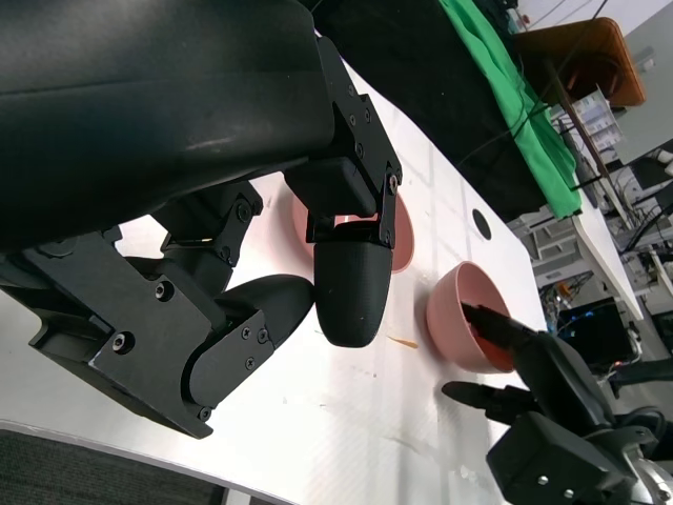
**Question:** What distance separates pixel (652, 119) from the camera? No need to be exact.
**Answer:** Roughly 1.30 meters.

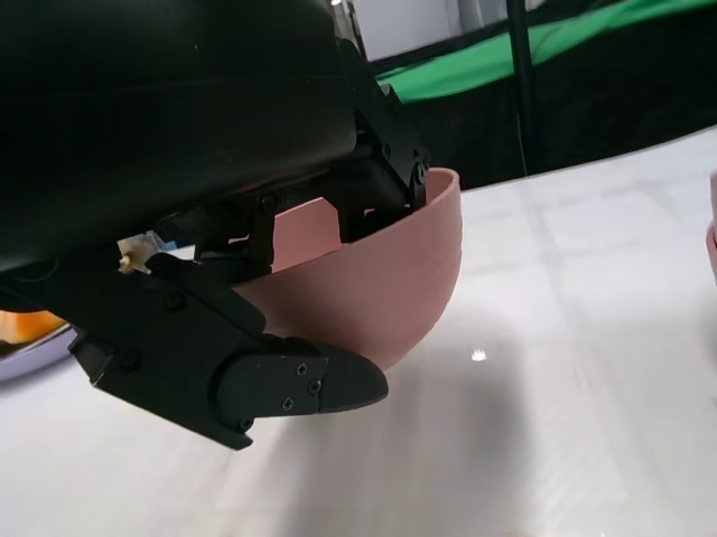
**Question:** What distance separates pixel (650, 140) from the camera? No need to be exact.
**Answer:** Roughly 0.62 meters.

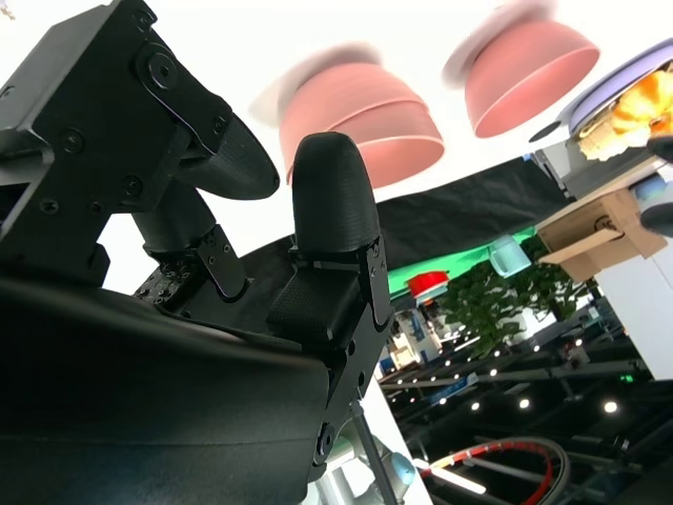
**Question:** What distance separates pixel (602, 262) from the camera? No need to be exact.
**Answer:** Roughly 1.94 meters.

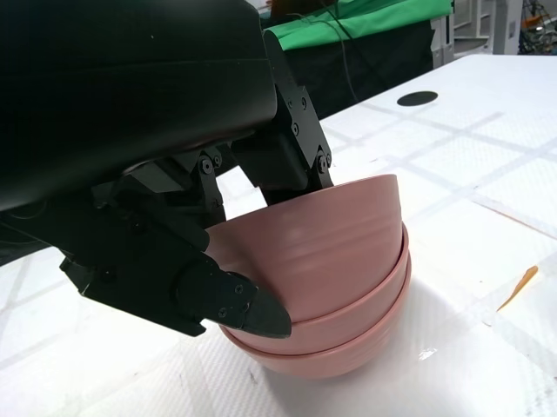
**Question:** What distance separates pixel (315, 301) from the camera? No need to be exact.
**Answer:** Roughly 0.15 meters.

